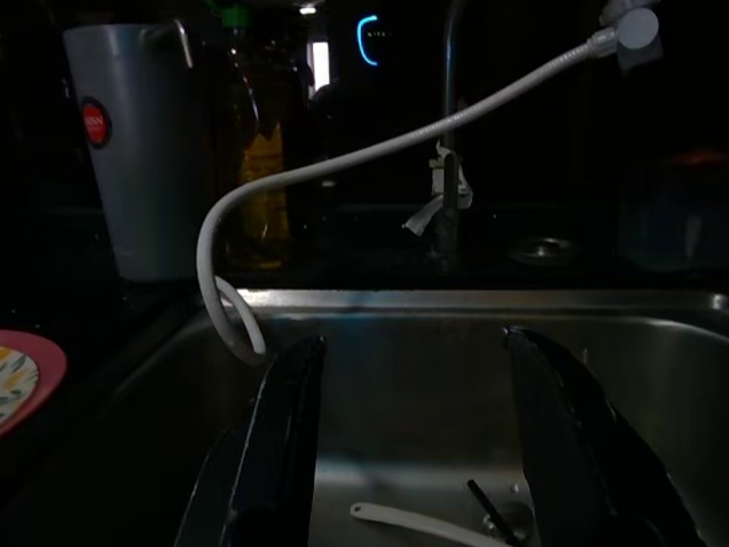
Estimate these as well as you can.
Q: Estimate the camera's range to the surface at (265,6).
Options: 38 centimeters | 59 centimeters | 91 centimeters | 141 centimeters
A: 59 centimeters
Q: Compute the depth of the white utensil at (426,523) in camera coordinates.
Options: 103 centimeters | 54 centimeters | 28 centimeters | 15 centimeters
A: 54 centimeters
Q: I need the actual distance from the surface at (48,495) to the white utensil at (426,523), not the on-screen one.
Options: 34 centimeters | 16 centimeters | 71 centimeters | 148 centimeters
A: 34 centimeters
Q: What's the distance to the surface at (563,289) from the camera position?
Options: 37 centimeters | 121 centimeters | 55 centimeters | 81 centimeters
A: 55 centimeters
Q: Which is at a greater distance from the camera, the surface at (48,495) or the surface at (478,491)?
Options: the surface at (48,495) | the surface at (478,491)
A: the surface at (478,491)
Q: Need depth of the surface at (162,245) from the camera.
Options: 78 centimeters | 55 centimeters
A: 55 centimeters
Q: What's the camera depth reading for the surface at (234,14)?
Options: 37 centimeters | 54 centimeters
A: 54 centimeters
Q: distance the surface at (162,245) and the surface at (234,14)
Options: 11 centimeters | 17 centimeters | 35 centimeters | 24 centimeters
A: 24 centimeters
